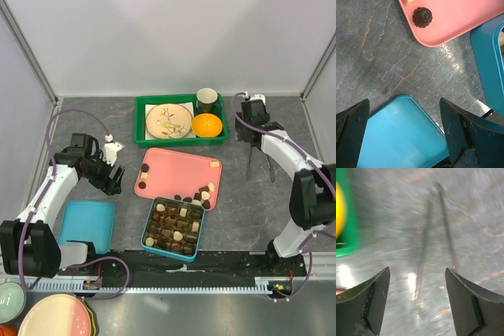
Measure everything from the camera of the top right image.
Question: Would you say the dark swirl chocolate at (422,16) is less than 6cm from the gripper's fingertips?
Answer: no

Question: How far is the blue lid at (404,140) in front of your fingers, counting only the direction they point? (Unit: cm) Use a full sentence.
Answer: The fingertips would draw level with the blue lid at (404,140) after a forward move of 1.2cm.

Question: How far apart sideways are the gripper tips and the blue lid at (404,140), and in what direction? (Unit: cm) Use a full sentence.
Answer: Laterally, the blue lid at (404,140) lies away from the gripper tips by 0.2cm to the left.

